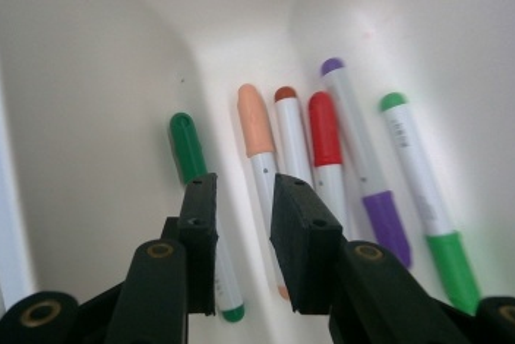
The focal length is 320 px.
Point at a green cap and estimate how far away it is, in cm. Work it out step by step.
Location: (189, 152)
Opposite edges: (175, 149), (199, 143)
Apparent size = √((199 − 175)² + (149 − 143)²) = 25 px
True size ≈ 1.6 cm
Distance = focal length × true size ÷ apparent size = 320 × 1.6 ÷ 25 = 20.5 cm
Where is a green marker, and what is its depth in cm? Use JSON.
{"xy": [458, 281], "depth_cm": 17.6}
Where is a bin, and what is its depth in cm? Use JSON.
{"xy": [81, 70], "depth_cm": 11.5}
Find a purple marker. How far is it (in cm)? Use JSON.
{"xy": [378, 201], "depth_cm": 18.2}
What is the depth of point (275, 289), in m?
0.199
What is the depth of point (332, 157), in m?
0.188
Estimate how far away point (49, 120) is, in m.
0.090
